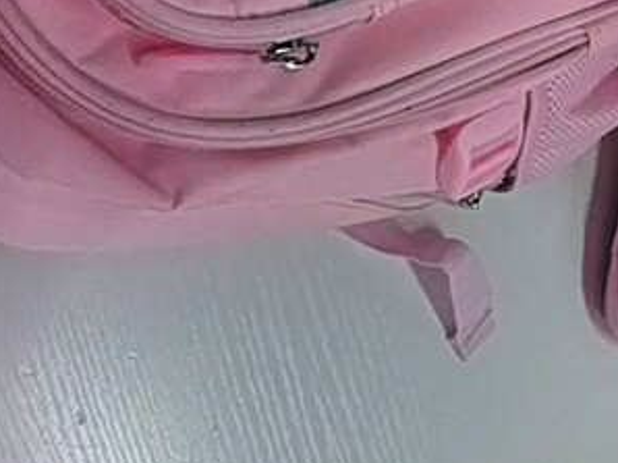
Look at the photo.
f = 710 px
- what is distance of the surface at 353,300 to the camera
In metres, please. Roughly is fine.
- 0.30 meters
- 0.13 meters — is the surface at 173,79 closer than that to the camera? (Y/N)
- N
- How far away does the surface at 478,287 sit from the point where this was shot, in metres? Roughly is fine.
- 0.32 meters
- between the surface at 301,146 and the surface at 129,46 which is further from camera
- the surface at 301,146
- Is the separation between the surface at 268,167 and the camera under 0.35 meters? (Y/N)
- Y
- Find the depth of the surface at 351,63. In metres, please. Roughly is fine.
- 0.19 meters
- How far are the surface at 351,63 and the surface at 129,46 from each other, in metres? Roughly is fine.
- 0.06 meters
